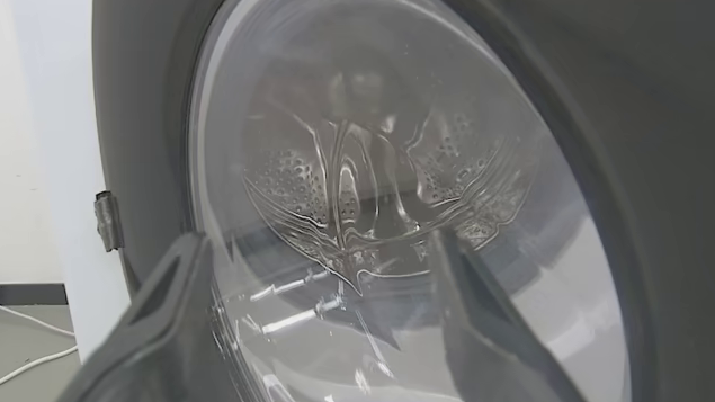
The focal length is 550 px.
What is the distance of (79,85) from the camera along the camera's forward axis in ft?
1.36

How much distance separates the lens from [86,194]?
1.454 ft

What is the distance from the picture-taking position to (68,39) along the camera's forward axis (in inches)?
15.89

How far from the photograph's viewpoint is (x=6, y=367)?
944mm
